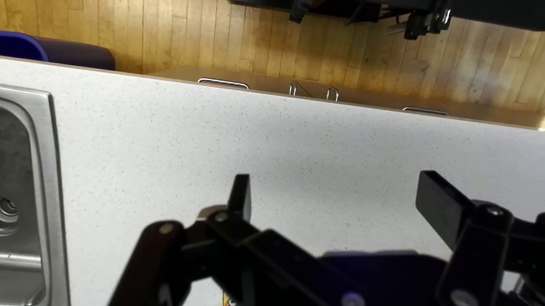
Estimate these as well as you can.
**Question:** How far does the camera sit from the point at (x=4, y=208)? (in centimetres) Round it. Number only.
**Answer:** 74

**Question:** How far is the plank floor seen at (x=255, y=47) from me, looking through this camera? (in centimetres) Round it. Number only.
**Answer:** 131

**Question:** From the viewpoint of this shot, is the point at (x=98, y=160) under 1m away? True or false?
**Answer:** true

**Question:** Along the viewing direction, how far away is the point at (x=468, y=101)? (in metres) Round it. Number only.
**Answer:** 1.42

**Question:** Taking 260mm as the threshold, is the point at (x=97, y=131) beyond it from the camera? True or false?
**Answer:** true

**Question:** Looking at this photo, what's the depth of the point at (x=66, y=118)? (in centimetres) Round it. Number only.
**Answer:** 52

